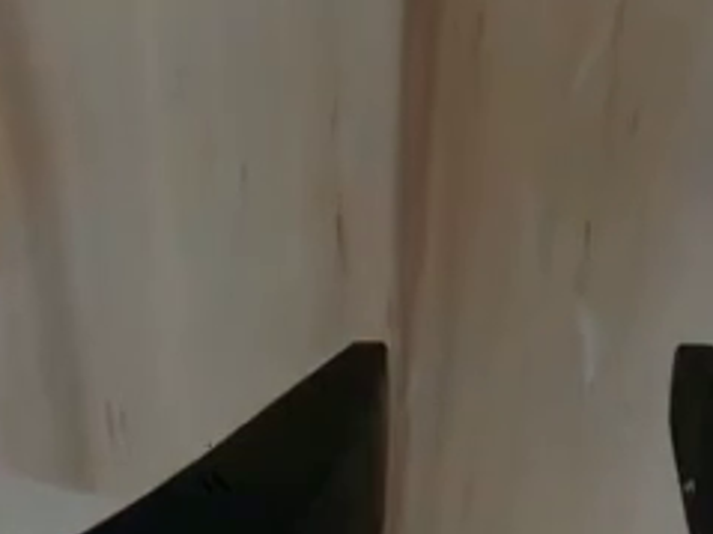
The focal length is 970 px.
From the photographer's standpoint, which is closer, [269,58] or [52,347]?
[269,58]

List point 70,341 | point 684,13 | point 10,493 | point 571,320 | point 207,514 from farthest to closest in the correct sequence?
1. point 10,493
2. point 70,341
3. point 571,320
4. point 684,13
5. point 207,514

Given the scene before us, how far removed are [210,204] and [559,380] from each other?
0.070 metres

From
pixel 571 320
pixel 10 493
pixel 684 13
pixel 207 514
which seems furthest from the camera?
pixel 10 493

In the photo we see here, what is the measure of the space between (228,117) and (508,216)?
0.052m

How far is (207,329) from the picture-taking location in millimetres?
188

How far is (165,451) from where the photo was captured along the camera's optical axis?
0.664 feet

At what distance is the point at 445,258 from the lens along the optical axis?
0.543 ft

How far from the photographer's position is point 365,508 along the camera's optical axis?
3.61 inches

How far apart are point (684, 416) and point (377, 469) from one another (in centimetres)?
3.3

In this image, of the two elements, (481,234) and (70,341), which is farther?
(70,341)

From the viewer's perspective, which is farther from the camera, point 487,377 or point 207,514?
point 487,377

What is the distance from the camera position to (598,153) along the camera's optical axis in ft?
0.491

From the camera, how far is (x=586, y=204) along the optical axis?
0.153 meters

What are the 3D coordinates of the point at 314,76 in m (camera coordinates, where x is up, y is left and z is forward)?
(0.032, 0.007, 0.162)

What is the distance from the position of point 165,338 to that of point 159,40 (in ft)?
0.189

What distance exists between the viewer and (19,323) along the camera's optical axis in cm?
20.4

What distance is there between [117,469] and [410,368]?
0.236ft

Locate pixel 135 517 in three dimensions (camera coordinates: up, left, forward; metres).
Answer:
(-0.017, 0.015, 0.069)

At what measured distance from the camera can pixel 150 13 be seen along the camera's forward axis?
0.169 meters

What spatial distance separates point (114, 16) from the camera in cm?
17.1

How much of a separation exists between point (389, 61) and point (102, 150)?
0.059 metres

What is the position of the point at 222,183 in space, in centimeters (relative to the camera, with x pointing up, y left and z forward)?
(1.5, 2.3, 17.5)
